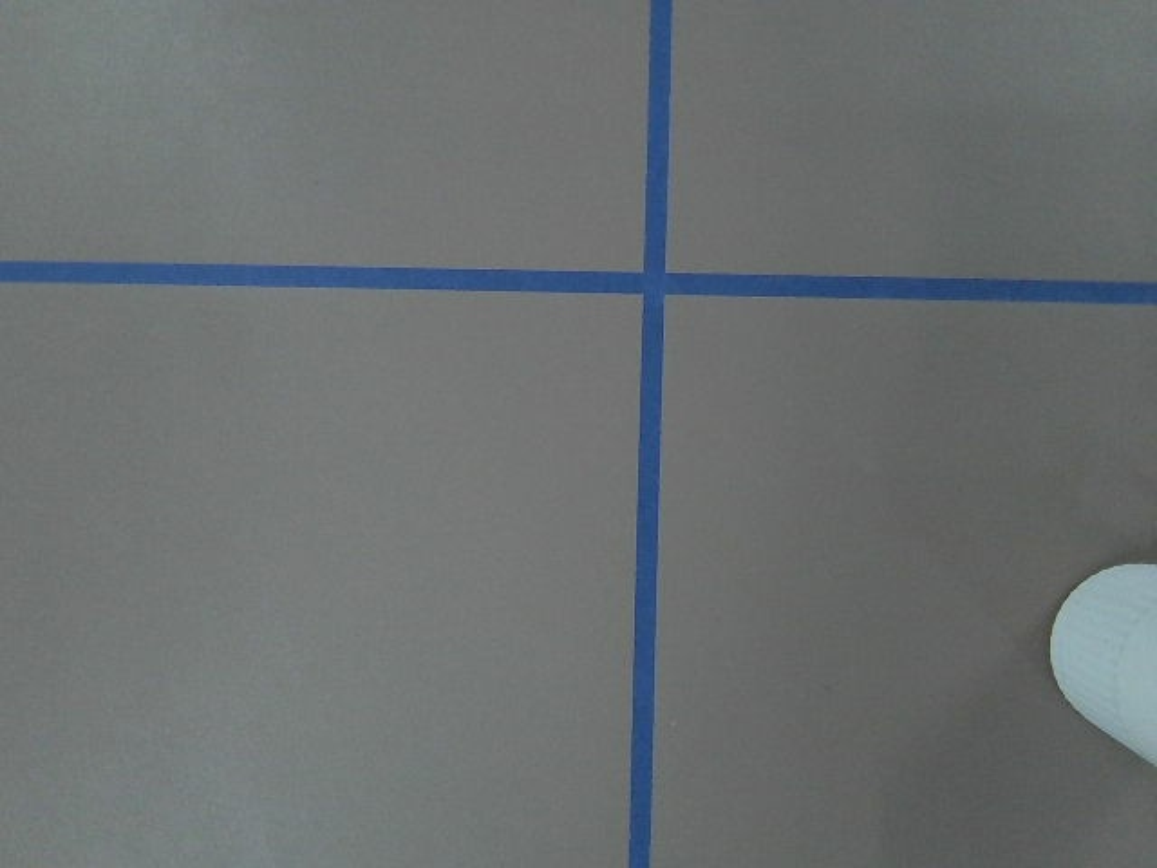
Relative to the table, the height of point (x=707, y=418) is 0.000 metres.
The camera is 0.382 metres above the table.
